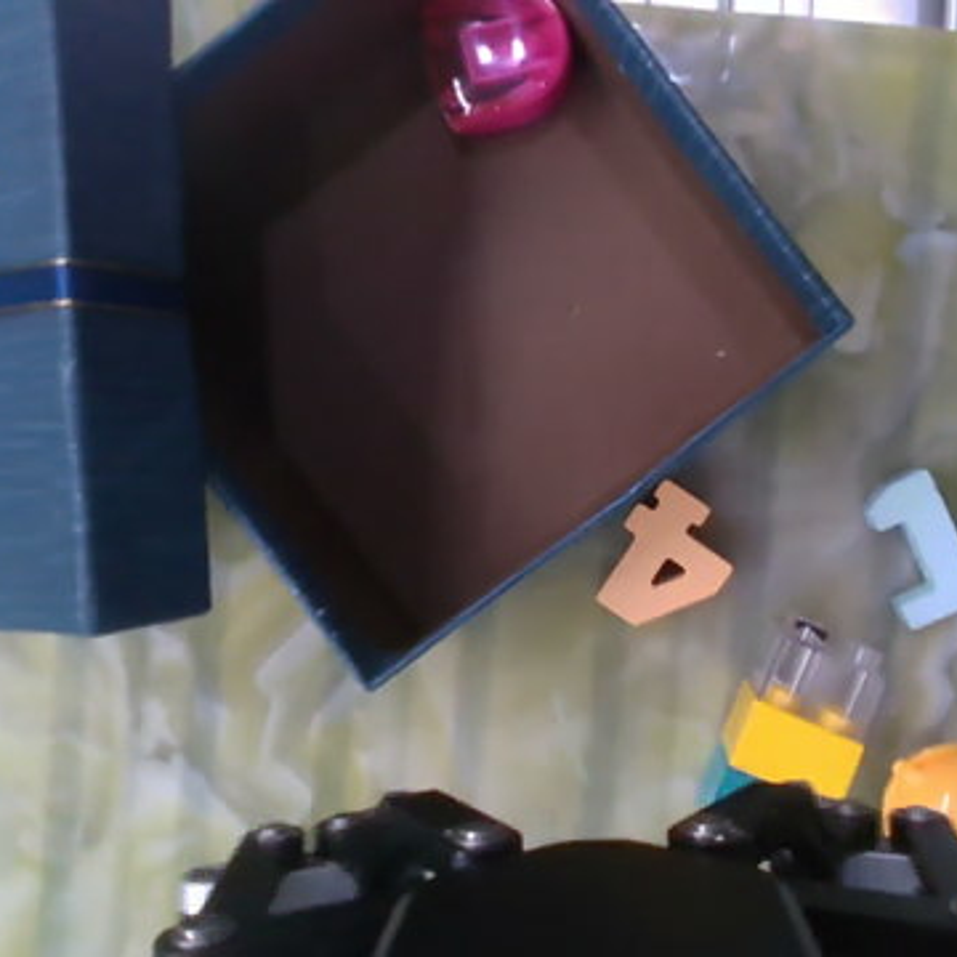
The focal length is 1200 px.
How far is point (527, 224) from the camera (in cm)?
34.8
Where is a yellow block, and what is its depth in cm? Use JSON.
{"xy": [782, 748], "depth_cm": 32.1}
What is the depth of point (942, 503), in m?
0.335
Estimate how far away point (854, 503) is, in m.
0.349
